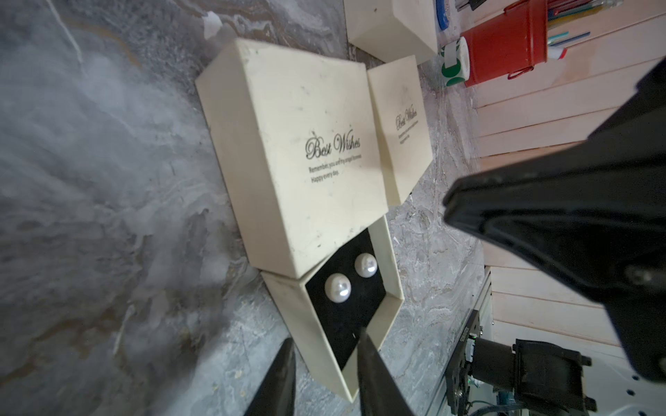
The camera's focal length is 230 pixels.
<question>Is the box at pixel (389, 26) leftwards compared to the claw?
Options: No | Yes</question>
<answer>No</answer>
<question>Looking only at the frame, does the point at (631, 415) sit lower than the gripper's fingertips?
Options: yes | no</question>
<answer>yes</answer>
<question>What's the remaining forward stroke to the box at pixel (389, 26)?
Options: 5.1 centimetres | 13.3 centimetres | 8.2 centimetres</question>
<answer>13.3 centimetres</answer>
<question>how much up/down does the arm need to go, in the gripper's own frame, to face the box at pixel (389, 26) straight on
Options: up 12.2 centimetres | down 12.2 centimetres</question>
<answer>up 12.2 centimetres</answer>
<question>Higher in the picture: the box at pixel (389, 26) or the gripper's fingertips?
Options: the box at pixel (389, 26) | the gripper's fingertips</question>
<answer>the box at pixel (389, 26)</answer>
